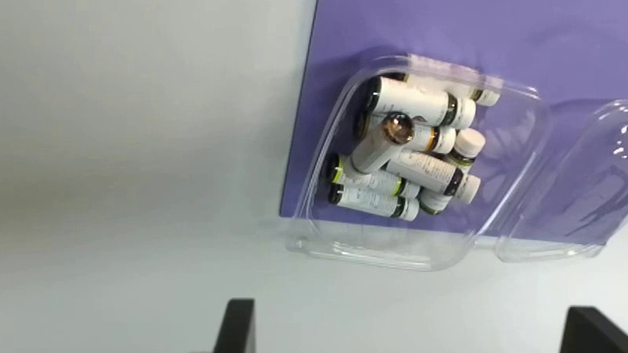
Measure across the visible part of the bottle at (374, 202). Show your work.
Real size ≈ 8.1 cm
Edges: (329, 194), (418, 211)
Apparent size = √((418 − 329)² + (211 − 194)²) = 91 px
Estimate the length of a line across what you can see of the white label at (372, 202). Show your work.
Real size ≈ 5.0 cm
Edges: (340, 195), (396, 208)
Apparent size = √((396 − 340)² + (208 − 195)²) = 57 px
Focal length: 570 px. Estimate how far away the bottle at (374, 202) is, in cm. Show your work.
Distance from the camera = focal length × real size ÷ apparent size = 570 × 8.1 ÷ 91 = 50.7 cm
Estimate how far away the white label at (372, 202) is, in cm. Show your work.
Distance from the camera = focal length × real size ÷ apparent size = 570 × 5.0 ÷ 57 = 50.0 cm
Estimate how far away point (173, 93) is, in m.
0.431
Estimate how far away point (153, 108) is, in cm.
44.1
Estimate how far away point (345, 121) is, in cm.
44.8
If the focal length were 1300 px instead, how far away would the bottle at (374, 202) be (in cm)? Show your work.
Distance from the camera = focal length × real size ÷ apparent size = 1300 × 8.1 ÷ 91 = 115.7 cm
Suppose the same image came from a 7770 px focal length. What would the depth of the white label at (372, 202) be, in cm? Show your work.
Distance from the camera = focal length × real size ÷ apparent size = 7770 × 5.0 ÷ 57 = 681.6 cm
